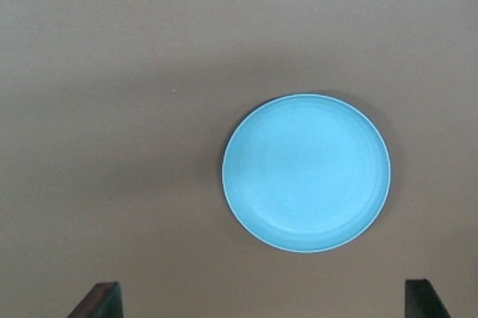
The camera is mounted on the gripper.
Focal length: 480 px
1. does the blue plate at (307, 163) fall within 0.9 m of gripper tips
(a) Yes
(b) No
a
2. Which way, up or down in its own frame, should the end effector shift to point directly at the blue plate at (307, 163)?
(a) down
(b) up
a
